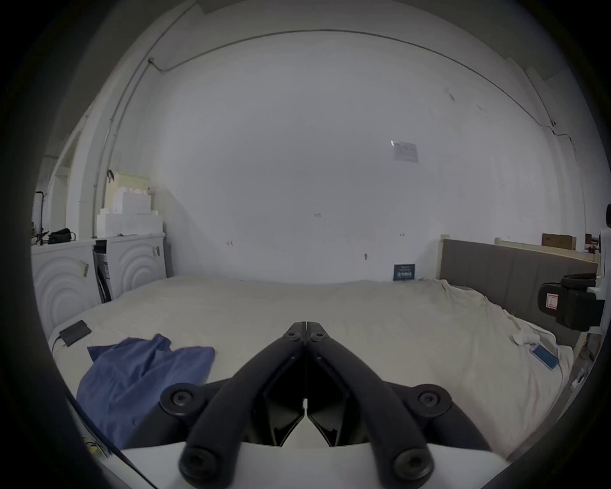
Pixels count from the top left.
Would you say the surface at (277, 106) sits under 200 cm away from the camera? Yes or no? Yes
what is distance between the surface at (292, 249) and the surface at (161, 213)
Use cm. Approximately 126.8 cm
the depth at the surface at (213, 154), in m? Approximately 1.206 m
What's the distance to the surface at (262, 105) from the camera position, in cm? Approximately 114.0 cm
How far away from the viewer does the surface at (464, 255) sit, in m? Approximately 0.814 m
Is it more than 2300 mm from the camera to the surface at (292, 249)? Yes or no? No
